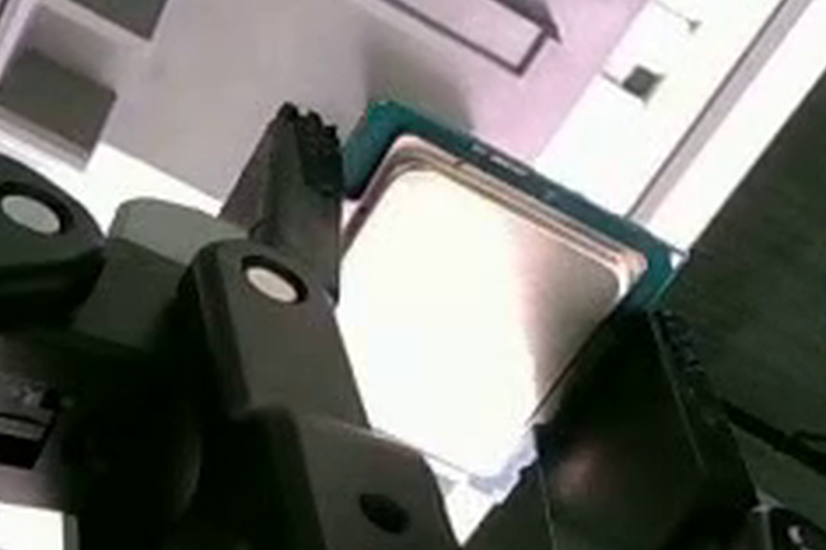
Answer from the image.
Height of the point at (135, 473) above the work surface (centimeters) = 26.3
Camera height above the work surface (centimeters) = 35.0
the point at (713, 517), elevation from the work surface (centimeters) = 25.0
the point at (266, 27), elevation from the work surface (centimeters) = 0.0
